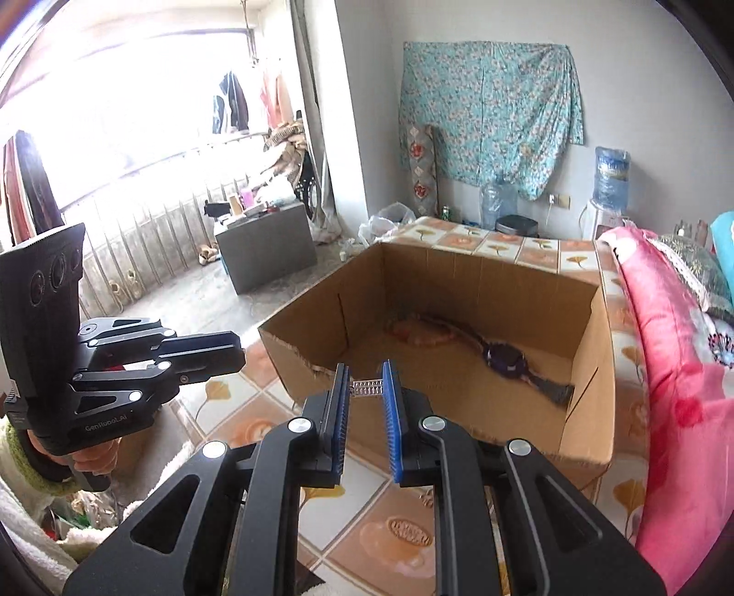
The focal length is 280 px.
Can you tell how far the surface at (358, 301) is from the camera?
approximately 1.2 ft
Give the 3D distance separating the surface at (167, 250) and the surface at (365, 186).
approximately 6.0 ft
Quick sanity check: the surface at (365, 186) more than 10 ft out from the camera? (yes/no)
no
